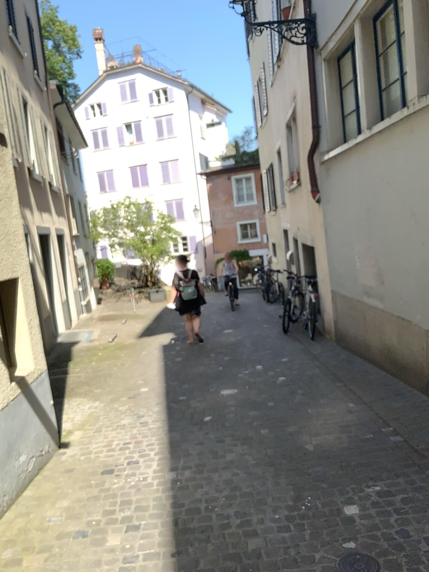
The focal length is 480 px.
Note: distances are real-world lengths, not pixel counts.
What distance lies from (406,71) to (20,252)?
3.55 metres

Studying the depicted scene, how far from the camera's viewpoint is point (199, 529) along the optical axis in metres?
2.66

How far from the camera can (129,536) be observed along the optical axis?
267 cm

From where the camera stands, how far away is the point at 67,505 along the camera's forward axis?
10.1 ft

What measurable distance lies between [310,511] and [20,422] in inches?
83.3

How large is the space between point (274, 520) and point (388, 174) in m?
3.23

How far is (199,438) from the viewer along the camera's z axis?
158 inches

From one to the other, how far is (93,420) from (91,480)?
4.55 ft

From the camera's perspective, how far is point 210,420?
443 cm

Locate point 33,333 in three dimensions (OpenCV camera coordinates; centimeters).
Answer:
(-156, 42, 412)

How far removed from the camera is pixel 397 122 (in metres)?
4.25

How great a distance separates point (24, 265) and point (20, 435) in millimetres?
1331

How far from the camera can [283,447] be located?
3631 mm

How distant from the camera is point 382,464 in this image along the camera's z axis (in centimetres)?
318

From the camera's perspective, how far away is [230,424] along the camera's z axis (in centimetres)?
425

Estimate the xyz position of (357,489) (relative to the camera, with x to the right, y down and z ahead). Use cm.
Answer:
(86, 124, 290)

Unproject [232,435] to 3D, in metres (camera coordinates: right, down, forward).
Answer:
(0.14, 1.25, 3.97)
